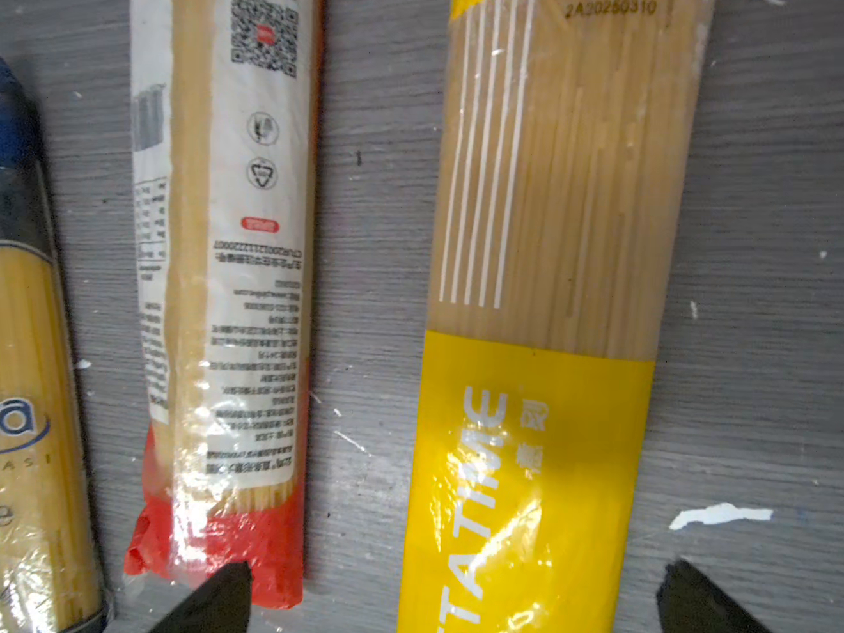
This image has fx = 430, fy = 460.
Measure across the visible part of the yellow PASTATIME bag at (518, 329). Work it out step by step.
True size ≈ 8.0 cm
Opposite edges: (427, 322), (657, 342)
Size in pixels = √((657 − 427)² + (342 − 322)²) = 231 px
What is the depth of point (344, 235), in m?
0.18
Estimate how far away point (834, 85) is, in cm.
14.0
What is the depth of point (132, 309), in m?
0.21
